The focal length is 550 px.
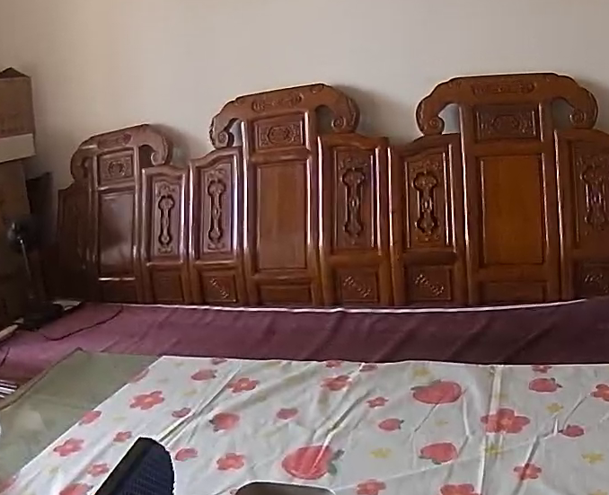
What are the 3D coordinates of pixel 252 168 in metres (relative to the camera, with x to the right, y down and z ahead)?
(-0.171, -0.257, 1.793)

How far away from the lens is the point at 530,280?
4.727 feet

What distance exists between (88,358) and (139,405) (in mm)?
319

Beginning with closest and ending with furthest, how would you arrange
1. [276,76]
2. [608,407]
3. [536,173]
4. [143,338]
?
[608,407] → [536,173] → [143,338] → [276,76]

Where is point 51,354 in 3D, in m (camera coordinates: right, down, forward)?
(-0.787, 0.307, 1.554)

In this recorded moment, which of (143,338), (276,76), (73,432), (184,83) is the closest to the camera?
(73,432)

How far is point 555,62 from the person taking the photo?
4.633 ft

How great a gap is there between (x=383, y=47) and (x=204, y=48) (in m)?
0.643

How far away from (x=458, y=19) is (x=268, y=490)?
4.617 ft

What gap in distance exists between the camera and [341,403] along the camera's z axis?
0.847 metres

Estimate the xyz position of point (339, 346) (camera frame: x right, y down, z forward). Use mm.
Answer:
(82, 240, 1331)

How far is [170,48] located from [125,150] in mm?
410

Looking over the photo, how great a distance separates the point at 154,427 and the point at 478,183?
1.089 m

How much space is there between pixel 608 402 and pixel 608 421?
0.054 m

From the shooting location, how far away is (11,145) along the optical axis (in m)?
2.033

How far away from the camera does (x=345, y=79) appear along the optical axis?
167.3cm

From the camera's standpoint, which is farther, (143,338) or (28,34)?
(28,34)

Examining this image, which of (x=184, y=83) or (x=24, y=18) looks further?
(x=24, y=18)

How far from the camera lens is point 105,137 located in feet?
6.718

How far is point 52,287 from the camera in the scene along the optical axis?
7.036 ft

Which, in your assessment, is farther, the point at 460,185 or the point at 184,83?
the point at 184,83

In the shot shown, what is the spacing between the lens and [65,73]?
2116 mm

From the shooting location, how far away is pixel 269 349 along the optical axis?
1.369 meters
